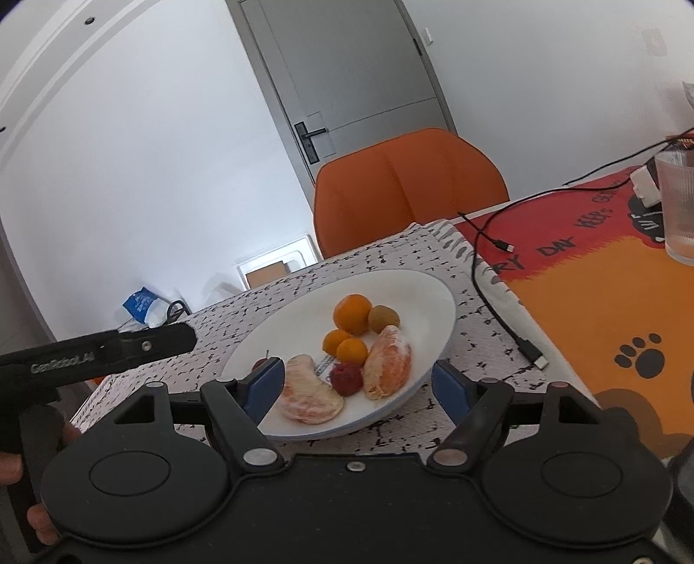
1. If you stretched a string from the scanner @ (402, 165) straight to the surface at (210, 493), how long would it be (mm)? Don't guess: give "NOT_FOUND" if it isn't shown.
NOT_FOUND
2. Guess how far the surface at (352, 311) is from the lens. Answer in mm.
The depth is 290 millimetres.
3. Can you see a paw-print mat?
yes
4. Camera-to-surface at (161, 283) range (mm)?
It's 1847 millimetres away.
